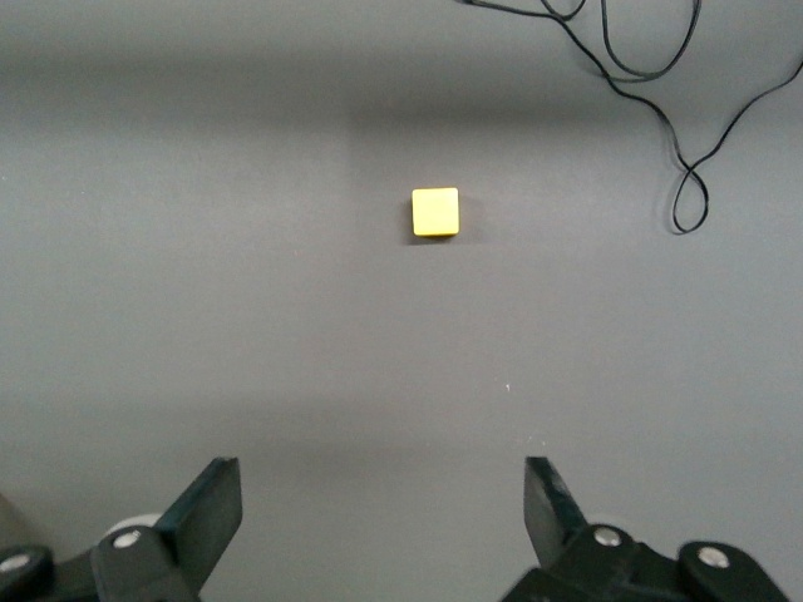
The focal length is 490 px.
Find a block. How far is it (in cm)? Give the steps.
Location: (436, 210)
Endpoints: (435, 188), (435, 236)
Apparent span = 236 − 188 = 48 px
Actual span ≈ 5.2 cm
Depth = focal length × actual span ÷ apparent span = 490 × 5.2 ÷ 48 = 53.1 cm
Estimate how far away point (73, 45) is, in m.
0.60
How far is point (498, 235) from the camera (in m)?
0.58
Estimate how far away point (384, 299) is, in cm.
60.1
